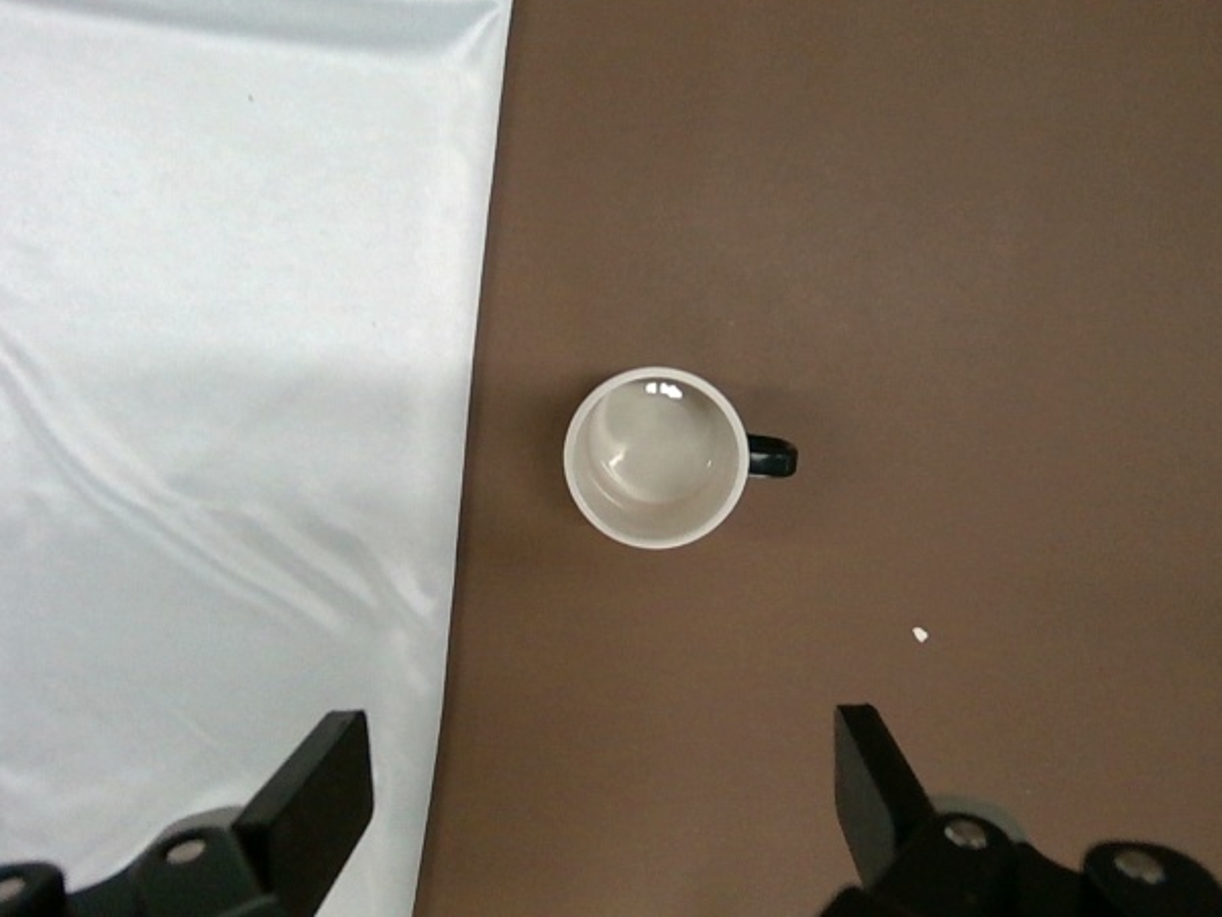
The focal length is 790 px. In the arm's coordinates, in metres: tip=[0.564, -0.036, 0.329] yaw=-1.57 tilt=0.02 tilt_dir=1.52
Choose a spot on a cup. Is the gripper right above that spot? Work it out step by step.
Cup: at (662, 457)
Spot straight below the gripper: (644, 467)
Gap right in the image ≈ 0.012 m
Gap up in the image ≈ 0.006 m
Image right, in the arm's axes = (cos(yaw), sin(yaw)) = (cos(-1.57), sin(-1.57)) = (0.001, -1.000)
Image up, in the arm's axes = (-sin(yaw), cos(yaw)) = (1.000, 0.001)
Move = gap right × image right + gap up × image up = 0.012 × (0.001, -1.000) + 0.006 × (1.000, 0.001) = (0.006, -0.012) m
Target = tip + move = (0.564, -0.036) + (0.006, -0.012) = (0.570, -0.048) m
Length of the move = √(0.006² + (-0.012)²) = 0.013 m
Lined up (within 0.02 m)? 0.013 < 0.02, so yes
